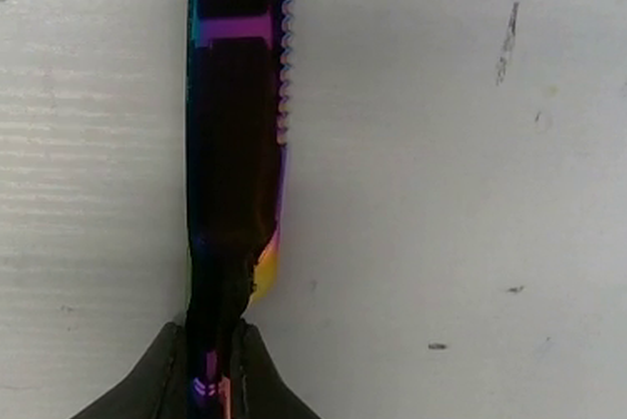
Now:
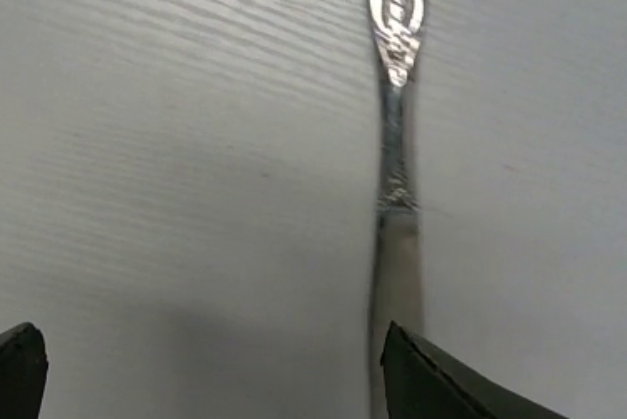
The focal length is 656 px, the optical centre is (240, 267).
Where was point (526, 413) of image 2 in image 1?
on the gripper
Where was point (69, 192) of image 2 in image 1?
out of view
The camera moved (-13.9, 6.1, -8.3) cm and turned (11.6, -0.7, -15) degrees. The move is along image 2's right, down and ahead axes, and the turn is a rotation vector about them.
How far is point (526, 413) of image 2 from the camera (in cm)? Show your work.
Match in image 1: it moves with the camera, so can't triangulate
Depth ≈ 9.3 cm
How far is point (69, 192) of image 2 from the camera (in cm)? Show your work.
Match in image 1: out of view, so can't triangulate
Depth ≈ 23.3 cm
